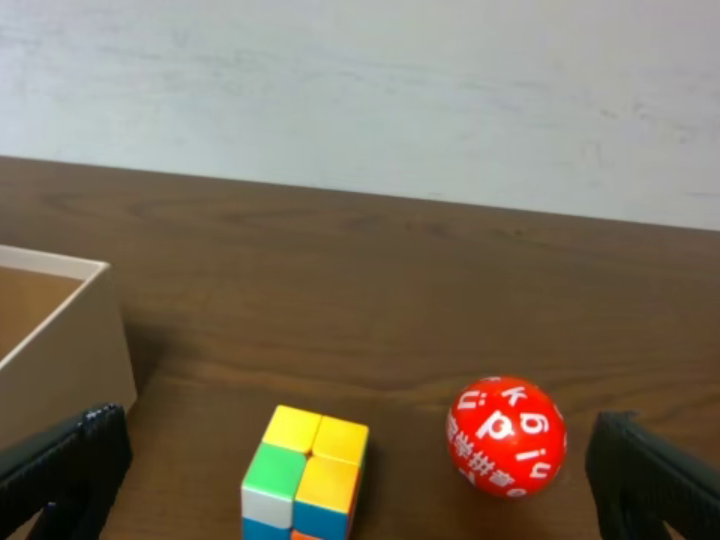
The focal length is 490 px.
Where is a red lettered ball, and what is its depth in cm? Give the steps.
Location: (503, 422)
Edge pixels: (447, 436), (566, 436)
Size in the image = 566 − 447 = 119 px
Real size ≈ 5.9 cm
Depth = focal length × real size / size in the image = 490 × 5.9 / 119 = 24.3 cm
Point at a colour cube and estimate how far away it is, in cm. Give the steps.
Location: (300, 485)
Edge pixels: (249, 469), (357, 490)
Size in the image = √((357 − 249)² + (490 − 469)²) = 110 px
Real size ≈ 4.9 cm
Depth = focal length × real size / size in the image = 490 × 4.9 / 110 = 21.8 cm
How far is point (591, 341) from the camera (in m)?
0.402
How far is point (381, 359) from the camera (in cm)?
36.0
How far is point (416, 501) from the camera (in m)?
0.267
